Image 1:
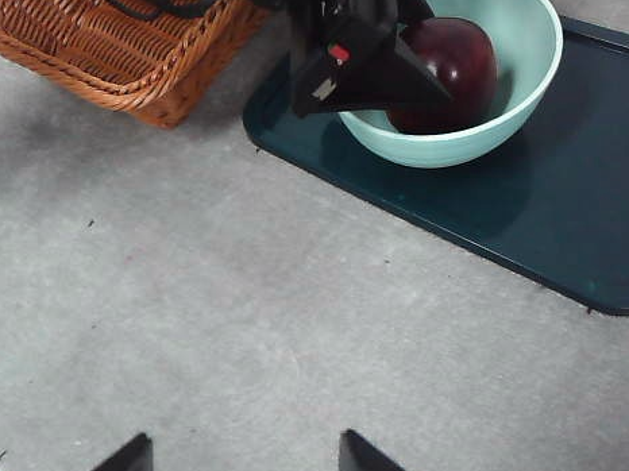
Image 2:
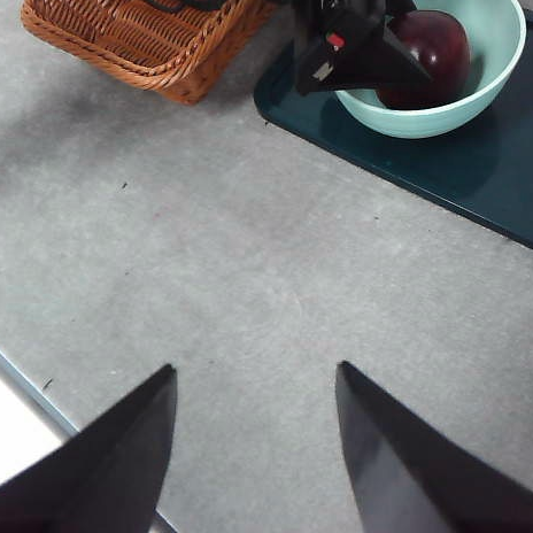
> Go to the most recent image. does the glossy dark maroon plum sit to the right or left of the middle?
right
